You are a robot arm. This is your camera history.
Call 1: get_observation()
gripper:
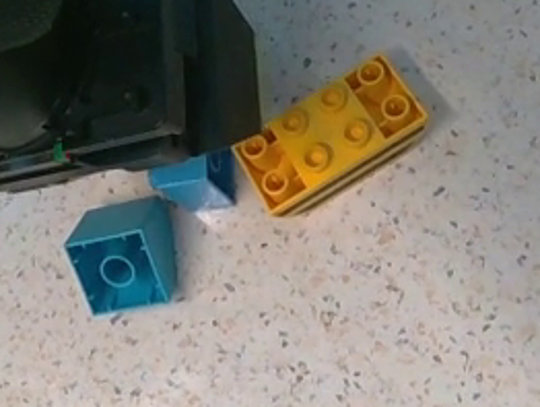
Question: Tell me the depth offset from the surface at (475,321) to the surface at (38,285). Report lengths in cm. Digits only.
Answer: 4.9

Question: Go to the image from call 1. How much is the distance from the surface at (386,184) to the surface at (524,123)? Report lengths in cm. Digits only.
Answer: 5.1

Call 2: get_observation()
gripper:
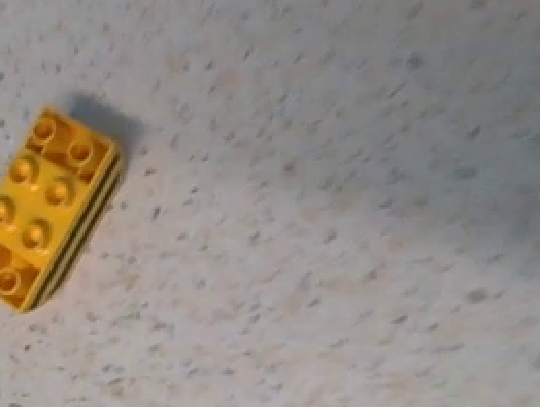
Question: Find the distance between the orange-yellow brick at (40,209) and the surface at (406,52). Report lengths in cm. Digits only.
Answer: 12.9

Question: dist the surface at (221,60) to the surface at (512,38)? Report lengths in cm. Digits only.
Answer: 9.3

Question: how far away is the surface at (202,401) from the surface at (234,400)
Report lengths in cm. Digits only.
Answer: 1.0

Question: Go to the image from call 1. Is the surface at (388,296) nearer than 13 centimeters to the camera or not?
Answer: no

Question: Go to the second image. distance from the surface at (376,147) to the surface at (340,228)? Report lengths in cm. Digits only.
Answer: 2.8

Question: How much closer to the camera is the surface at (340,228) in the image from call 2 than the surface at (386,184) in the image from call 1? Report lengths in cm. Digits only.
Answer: 3.9

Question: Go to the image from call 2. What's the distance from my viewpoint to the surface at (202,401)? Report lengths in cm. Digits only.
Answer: 25.8

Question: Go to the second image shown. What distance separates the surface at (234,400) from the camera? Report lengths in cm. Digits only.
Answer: 25.6

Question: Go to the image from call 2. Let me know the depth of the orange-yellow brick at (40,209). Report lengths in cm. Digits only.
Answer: 26.0

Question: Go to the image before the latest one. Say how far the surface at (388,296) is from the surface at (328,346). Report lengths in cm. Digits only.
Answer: 2.7

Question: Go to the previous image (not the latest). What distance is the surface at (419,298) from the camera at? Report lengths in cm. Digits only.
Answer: 28.2

